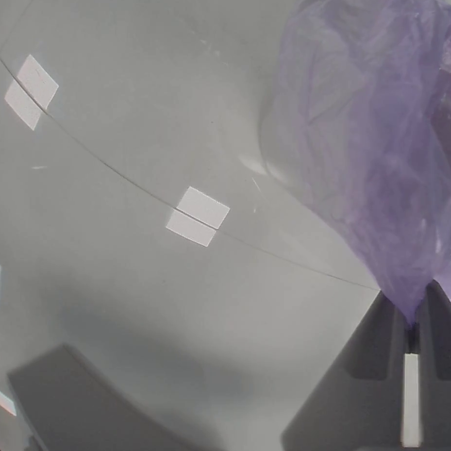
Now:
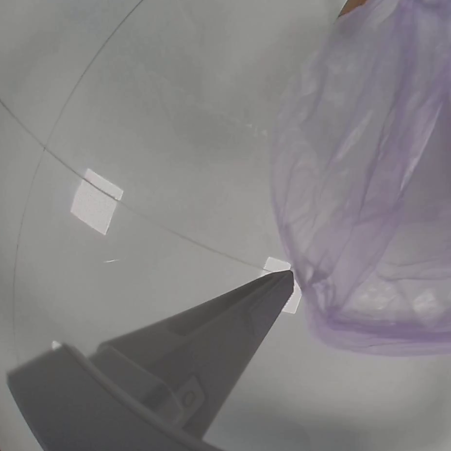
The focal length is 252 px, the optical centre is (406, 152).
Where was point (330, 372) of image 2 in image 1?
[230, 315]
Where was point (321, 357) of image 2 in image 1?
[224, 300]
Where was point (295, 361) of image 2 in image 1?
[200, 300]
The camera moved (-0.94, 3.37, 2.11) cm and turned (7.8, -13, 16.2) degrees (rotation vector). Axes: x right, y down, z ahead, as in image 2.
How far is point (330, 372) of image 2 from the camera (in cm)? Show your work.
Same point in image 1: (230, 315)
Lens distortion: too large to triangulate
Depth by eye: about 25.2 cm
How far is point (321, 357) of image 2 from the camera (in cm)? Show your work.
Same point in image 1: (224, 300)
Lens distortion: too large to triangulate
Depth by eye: about 25.2 cm
